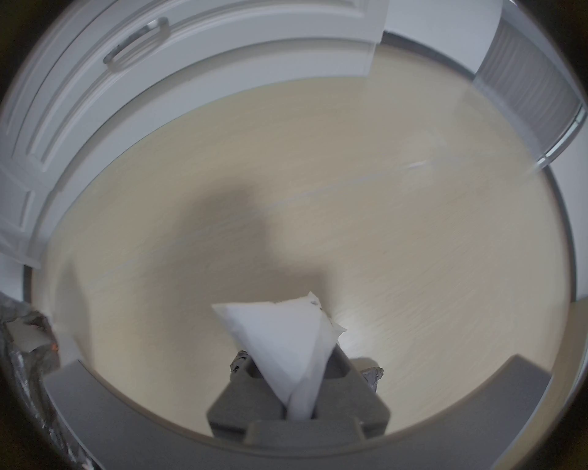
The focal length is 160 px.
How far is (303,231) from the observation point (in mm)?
138

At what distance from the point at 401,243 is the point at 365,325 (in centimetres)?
8.2

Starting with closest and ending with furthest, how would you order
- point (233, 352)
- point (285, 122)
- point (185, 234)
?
point (233, 352)
point (185, 234)
point (285, 122)

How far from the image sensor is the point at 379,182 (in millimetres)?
156

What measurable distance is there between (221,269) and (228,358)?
0.075 m

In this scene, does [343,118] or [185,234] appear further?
[343,118]

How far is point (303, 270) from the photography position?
12.7 centimetres

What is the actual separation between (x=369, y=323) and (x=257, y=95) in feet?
1.171

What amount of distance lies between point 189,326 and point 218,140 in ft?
0.704

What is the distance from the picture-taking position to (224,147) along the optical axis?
0.173m

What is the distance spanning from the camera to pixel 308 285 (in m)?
0.123

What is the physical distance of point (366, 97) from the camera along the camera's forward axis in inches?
8.76

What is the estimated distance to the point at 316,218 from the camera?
14.2cm

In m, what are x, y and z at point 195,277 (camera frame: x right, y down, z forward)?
(-0.087, 0.037, 0.123)

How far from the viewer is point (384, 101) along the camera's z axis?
0.735ft

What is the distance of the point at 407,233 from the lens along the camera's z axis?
0.453ft

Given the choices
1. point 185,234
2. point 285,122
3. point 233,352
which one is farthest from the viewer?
point 285,122

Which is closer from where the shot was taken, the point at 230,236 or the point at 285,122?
the point at 230,236

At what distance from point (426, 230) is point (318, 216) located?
0.393 feet

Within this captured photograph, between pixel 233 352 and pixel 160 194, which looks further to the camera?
pixel 160 194

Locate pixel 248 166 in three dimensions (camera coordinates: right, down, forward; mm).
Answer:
(-50, -75, 162)

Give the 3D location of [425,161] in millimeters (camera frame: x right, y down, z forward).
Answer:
(188, -106, 173)

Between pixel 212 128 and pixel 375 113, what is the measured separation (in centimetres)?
25.8
